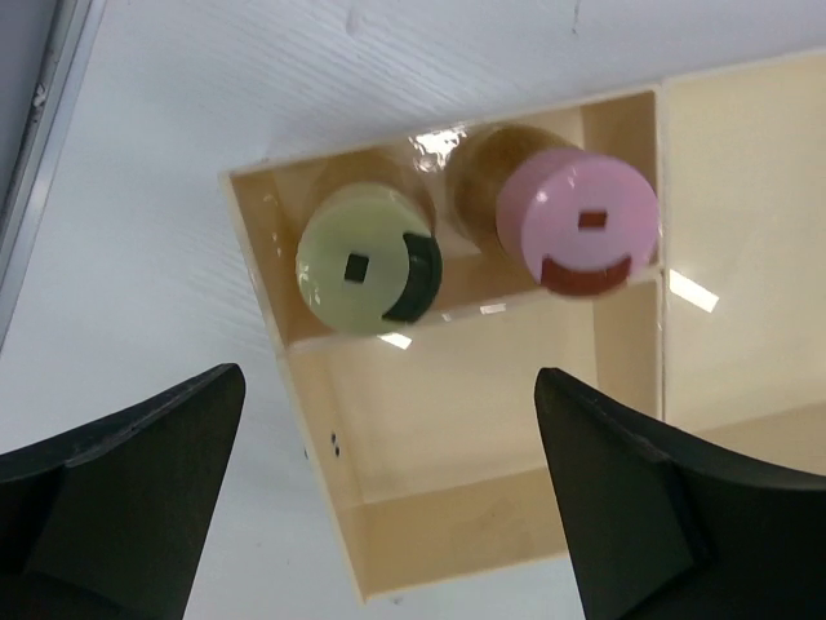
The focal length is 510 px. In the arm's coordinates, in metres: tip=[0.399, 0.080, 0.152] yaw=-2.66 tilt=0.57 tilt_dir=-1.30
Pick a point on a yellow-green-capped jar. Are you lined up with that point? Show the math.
Yellow-green-capped jar: at (362, 265)
Going straight down, the gripper lands at: (365, 273)
Error right in the picture ~ -0.006 m
Error up in the picture ~ 0.029 m
Picture right, in the arm's axes = (cos(yaw), sin(yaw)) = (cos(-2.66), sin(-2.66)) = (-0.886, -0.463)
Picture up, in the arm's axes = (-sin(yaw), cos(yaw)) = (0.463, -0.886)
Move = error right * picture right + error up * picture up = -0.006 * (-0.886, -0.463) + 0.029 * (0.463, -0.886) = (0.019, -0.023) m
New position = tip + move = (0.399, 0.080) + (0.019, -0.023) = (0.418, 0.057) m
Length of the move = sqrt(0.019**2 + (-0.023)**2) = 0.030 m
Lined up (within 0.02 m)? 0.030 >= 0.02, so no
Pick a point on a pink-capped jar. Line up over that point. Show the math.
Pink-capped jar: at (578, 217)
Going straight down, the gripper lands at: (365, 273)
Error right in the picture ~ 0.061 m
Error up in the picture ~ 0.044 m
Picture right, in the arm's axes = (cos(yaw), sin(yaw)) = (cos(-2.66), sin(-2.66)) = (-0.886, -0.463)
Picture up, in the arm's axes = (-sin(yaw), cos(yaw)) = (0.463, -0.886)
Move = error right * picture right + error up * picture up = 0.061 * (-0.886, -0.463) + 0.044 * (0.463, -0.886) = (-0.034, -0.067) m
New position = tip + move = (0.399, 0.080) + (-0.034, -0.067) = (0.365, 0.013) m
Length of the move = sqrt((-0.034)**2 + (-0.067)**2) = 0.075 m
Lined up already (within 0.02 m)? 0.075 >= 0.02, so no
